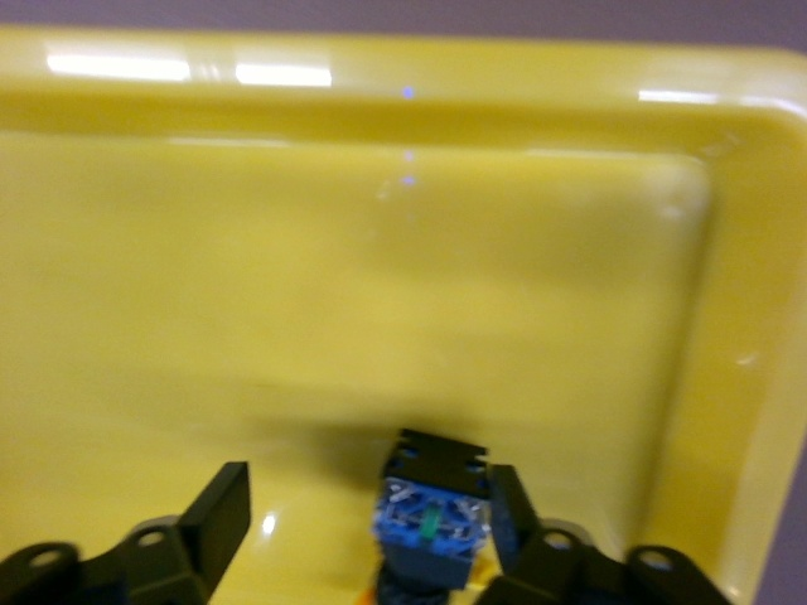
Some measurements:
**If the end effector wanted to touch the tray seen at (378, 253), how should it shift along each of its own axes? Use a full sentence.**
It's 0.1 in to the right, 3.0 in up and 0.2 in forward in the gripper's frame.

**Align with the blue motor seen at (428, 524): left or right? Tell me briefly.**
From what I can see, right.

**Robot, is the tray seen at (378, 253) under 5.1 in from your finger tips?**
Yes

